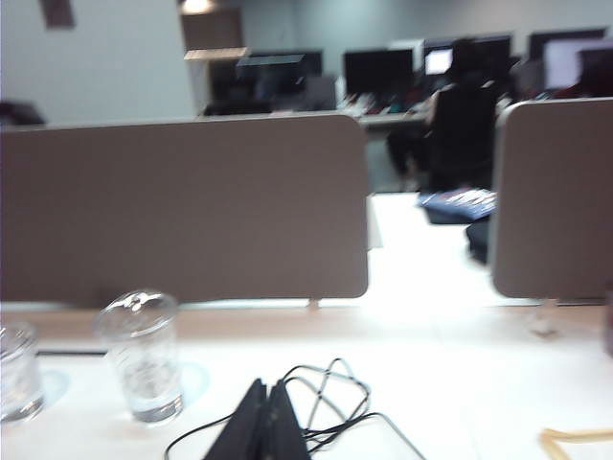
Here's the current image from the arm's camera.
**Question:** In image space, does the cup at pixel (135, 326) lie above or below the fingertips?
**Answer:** above

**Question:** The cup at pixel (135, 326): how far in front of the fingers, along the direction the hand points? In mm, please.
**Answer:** 297 millimeters

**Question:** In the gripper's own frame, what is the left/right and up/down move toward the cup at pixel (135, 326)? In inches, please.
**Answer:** left by 7.7 inches, down by 10.7 inches

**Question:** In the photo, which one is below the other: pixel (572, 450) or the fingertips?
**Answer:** pixel (572, 450)

